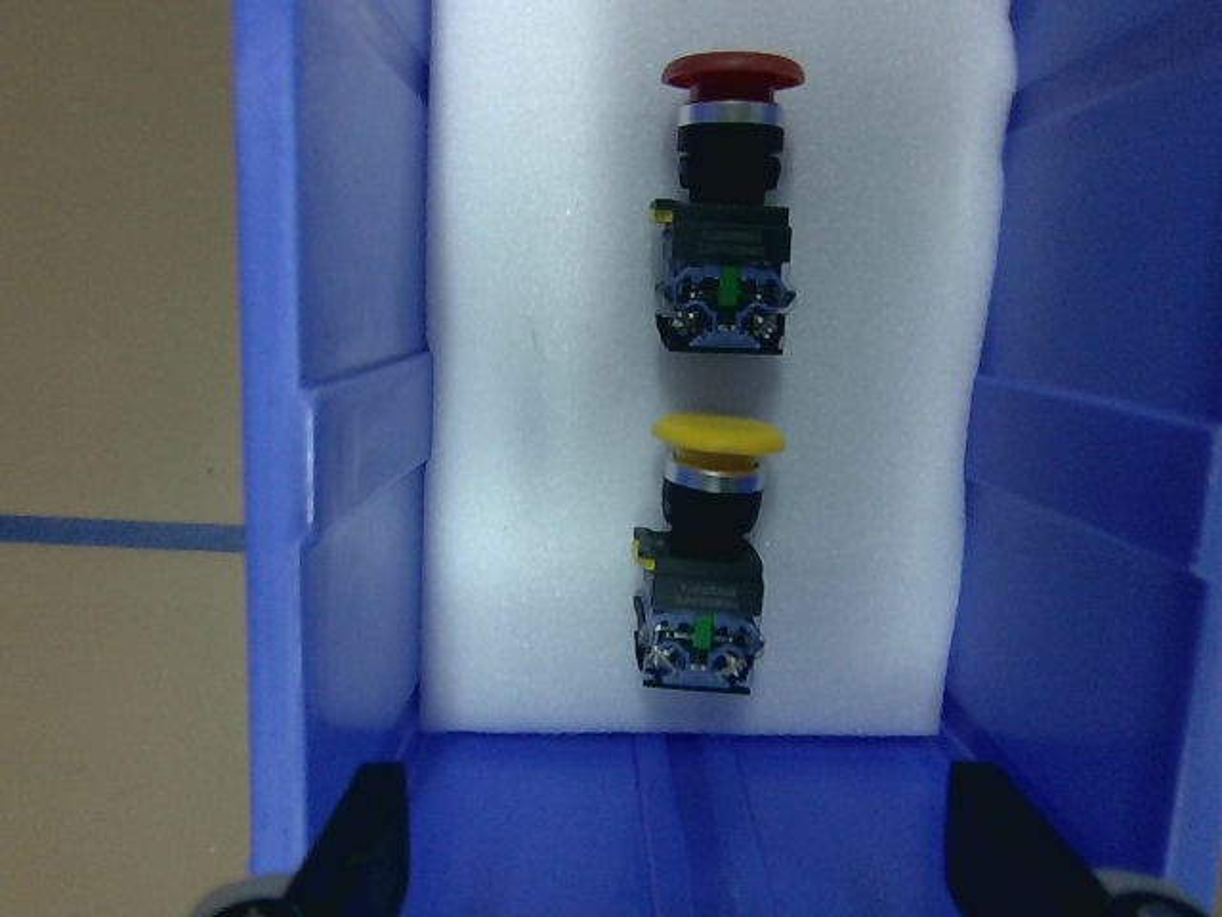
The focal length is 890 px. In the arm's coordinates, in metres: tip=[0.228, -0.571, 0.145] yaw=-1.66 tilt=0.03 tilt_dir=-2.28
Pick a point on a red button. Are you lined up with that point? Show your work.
Red button: pixel (726, 211)
Spot straight below the gripper: (652, 619)
Error right in the picture: about 0.020 m
Error up in the picture: about 0.112 m
Picture right, in the arm's axes = (cos(yaw), sin(yaw)) = (cos(-1.66), sin(-1.66)) = (-0.089, -0.996)
Picture up, in the arm's axes = (-sin(yaw), cos(yaw)) = (0.996, -0.089)
Move = error right * picture right + error up * picture up = 0.020 * (-0.089, -0.996) + 0.112 * (0.996, -0.089) = (0.110, -0.030) m
Goal = tip + move = (0.228, -0.571) + (0.110, -0.030) = (0.338, -0.601) m
Distance to move = sqrt(0.110^2 + (-0.030)^2) = 0.114 m
Lined up (within 0.02 m)? 0.114 >= 0.02, so no
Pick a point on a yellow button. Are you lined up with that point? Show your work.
Yellow button: pixel (711, 554)
Spot straight below the gripper: (652, 619)
Error right in the picture: about 0.017 m
Error up in the picture: about 0.018 m
Picture right, in the arm's axes = (cos(yaw), sin(yaw)) = (cos(-1.66), sin(-1.66)) = (-0.089, -0.996)
Picture up, in the arm's axes = (-sin(yaw), cos(yaw)) = (0.996, -0.089)
Move = error right * picture right + error up * picture up = 0.017 * (-0.089, -0.996) + 0.018 * (0.996, -0.089) = (0.016, -0.019) m
Goal = tip + move = (0.228, -0.571) + (0.016, -0.019) = (0.244, -0.590) m
Distance to move = sqrt(0.016^2 + (-0.019)^2) = 0.025 m
Lined up (within 0.02 m)? 0.025 >= 0.02, so no
